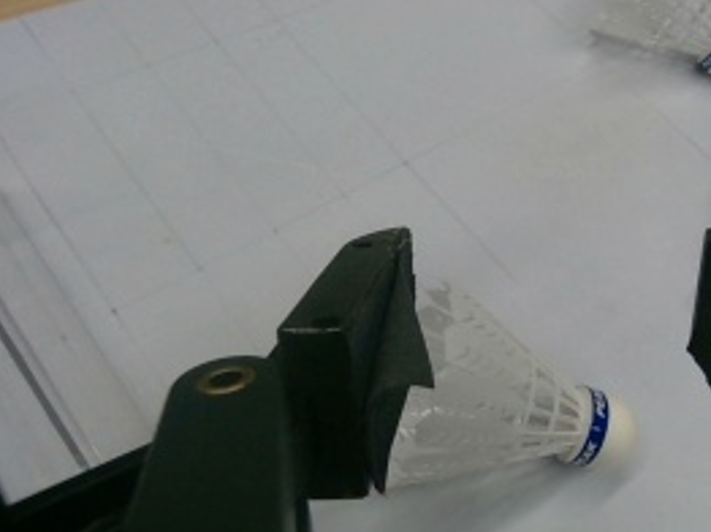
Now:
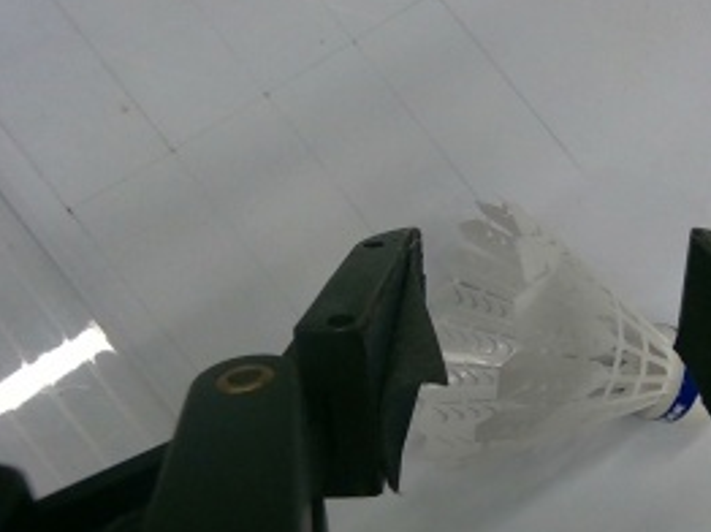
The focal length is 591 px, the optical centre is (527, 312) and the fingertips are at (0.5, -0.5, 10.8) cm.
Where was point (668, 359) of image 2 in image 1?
[580, 403]
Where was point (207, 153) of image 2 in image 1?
[226, 271]
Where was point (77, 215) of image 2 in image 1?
[120, 315]
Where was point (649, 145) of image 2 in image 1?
[569, 263]
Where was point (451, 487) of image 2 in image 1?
out of view
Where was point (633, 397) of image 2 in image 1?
[549, 434]
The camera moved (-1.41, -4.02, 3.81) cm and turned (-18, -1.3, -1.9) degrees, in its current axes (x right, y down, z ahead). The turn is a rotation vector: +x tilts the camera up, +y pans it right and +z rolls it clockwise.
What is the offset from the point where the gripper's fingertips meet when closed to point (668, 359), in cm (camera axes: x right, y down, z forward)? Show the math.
In image 1: (580, 403)
Lens distortion: small
With the camera's turn undone = (580, 403) rotated by (18, 1.3, 1.9) degrees = (594, 218)
Shift in y = 218 - 359 = -141 px
Pixels from centre = 218 - 312 = -94 px
Depth = (focal length × move down - pixels from centre × move ahead) / shift = (591 × (-4.02) - (-94) × 3.81) / (-141) = (-2375.82 - (-358.14)) / (-141) = -2017.68 / (-141) = 14.3 cm
Right of the camera = (x - centre x) × depth / focal length = (668 - 527) × 14.3 / 591 = 3.4 cm
Down from the camera = (y - centre y) × depth / focal length = (359 - 312) × 14.3 / 591 = 1.1 cm
Offset = (right, down, depth) - fingertips = (3.4, 1.1, 14.3) - (0.5, -0.5, 10.8) = (2.9, 1.6, 3.5) cm
Would the fingertips close on that exact spot? no
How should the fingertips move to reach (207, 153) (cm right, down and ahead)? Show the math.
In image 1: (226, 271)
Lens distortion: small
With the camera's turn undone = (226, 271) rotated by (18, 1.3, 1.9) degrees = (225, 64)
Shift in y = 64 - 153 = -89 px
Pixels from centre = 64 - 312 = -248 px
Depth = (focal length × move down - pixels from centre × move ahead) / shift = (591 × (-4.02) - (-248) × 3.81) / (-89) = (-2375.82 - (-944.88)) / (-89) = -1430.94 / (-89) = 16.1 cm
Right of the camera = (x - centre x) × depth / focal length = (207 - 527) × 16.1 / 591 = -8.7 cm
Down from the camera = (y - centre y) × depth / focal length = (153 - 312) × 16.1 / 591 = -4.3 cm
Offset = (right, down, depth) - fingertips = (-8.7, -4.3, 16.1) - (0.5, -0.5, 10.8) = (-9.2, -3.8, 5.3) cm
Would the fingertips close on that exact spot? no
